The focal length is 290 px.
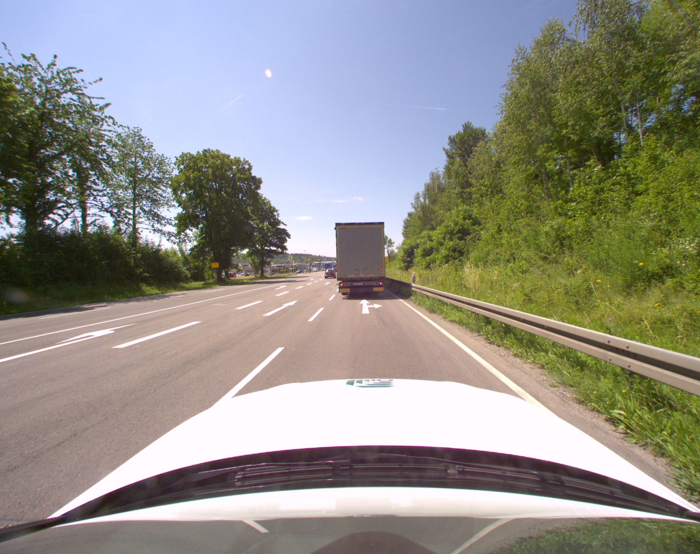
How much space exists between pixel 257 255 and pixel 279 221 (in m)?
9.53

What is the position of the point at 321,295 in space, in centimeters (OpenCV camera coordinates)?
(-172, 108, 1809)

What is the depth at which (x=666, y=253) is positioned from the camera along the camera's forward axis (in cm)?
608

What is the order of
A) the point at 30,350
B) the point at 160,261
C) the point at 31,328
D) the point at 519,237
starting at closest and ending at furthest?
the point at 30,350 → the point at 31,328 → the point at 519,237 → the point at 160,261

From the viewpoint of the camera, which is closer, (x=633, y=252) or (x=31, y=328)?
(x=633, y=252)

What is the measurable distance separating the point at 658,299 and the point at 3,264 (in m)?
29.7

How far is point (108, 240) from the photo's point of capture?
26465 mm

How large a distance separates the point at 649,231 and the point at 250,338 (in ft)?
34.8

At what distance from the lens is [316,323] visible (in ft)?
28.0

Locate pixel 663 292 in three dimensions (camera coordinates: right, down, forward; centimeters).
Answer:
(671, 33, 586)

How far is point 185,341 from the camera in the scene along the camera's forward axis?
682cm

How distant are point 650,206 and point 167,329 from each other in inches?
564

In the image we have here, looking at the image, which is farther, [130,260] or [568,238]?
[130,260]

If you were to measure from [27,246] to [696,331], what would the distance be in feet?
102

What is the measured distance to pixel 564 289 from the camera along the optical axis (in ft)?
26.7

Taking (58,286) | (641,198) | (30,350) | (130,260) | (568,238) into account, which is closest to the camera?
(30,350)

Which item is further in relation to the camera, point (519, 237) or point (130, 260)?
point (130, 260)

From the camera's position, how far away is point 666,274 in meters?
6.54

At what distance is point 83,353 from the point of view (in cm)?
599

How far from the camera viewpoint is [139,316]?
11145mm

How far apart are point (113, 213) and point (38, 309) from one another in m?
12.1

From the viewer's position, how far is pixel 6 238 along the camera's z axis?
20.5 meters

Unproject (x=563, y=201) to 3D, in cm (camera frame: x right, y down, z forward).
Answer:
(1020, -353, 1317)
